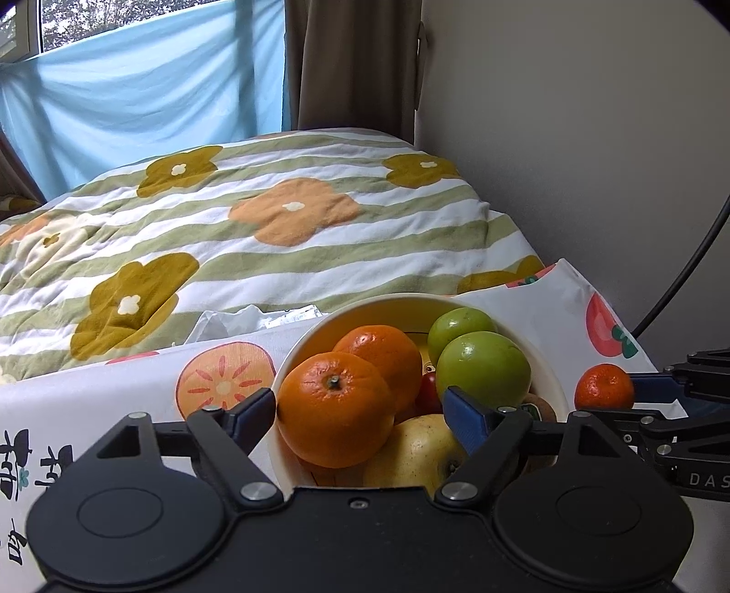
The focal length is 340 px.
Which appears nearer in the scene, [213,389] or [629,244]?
[213,389]

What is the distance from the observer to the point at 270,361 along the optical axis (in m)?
0.258

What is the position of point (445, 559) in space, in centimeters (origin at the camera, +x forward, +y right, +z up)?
(4.4, 1.4, -4.0)

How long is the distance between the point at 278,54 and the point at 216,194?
0.808 metres

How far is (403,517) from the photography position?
0.056 meters

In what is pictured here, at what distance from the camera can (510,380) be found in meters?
0.169

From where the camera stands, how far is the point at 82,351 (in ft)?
1.523

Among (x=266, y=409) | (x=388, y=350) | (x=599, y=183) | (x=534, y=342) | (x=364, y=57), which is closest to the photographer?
(x=266, y=409)

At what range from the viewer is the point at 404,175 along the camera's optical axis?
865mm

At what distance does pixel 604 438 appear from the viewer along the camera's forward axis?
0.075 m

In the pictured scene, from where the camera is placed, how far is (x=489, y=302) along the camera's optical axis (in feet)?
1.037

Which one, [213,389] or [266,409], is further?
[213,389]

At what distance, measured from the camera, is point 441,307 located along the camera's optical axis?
0.866 ft

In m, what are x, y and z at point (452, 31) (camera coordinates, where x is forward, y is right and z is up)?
(0.825, 0.317, 0.974)

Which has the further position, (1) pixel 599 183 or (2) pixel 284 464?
(1) pixel 599 183

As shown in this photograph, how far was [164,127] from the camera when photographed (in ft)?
3.520

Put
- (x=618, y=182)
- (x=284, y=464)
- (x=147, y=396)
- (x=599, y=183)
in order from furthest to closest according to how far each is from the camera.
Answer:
(x=599, y=183)
(x=618, y=182)
(x=147, y=396)
(x=284, y=464)

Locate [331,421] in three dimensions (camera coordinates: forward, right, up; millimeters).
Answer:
(145, -12, -46)

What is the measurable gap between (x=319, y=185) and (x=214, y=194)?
27.5 cm

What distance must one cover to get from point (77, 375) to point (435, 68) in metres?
1.350

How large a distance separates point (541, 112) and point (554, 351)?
759mm

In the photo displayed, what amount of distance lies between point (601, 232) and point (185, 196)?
3.448 ft

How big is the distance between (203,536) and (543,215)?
0.988 m
